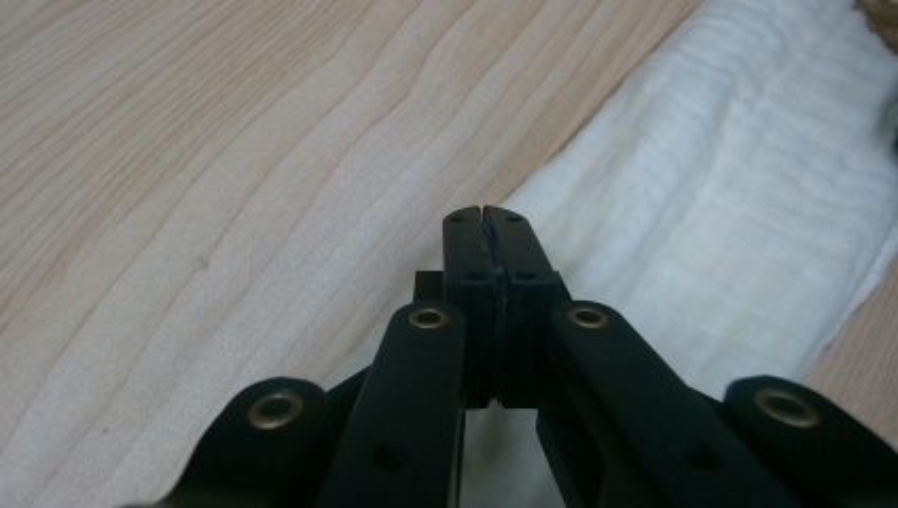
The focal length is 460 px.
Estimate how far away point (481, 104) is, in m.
0.135
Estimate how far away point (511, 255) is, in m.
0.088
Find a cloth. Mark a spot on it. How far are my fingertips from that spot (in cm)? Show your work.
Where the fingertips would meet: pixel (490, 262), depth ~ 11.2 cm
Cloth: pixel (719, 231), depth ~ 12.1 cm
Forward = object depth - fingertip depth = 12.1 - 11.2 = 0.9 cm
Right of the fingertips ~ 6.2 cm
Down from the fingertips ~ -0.8 cm
Straight-line distance = sqrt(forward**2 + right**2 + down**2) = sqrt(0.9**2 + 6.2**2 + (-0.8)**2) = 6.3 cm
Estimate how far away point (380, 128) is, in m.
0.131
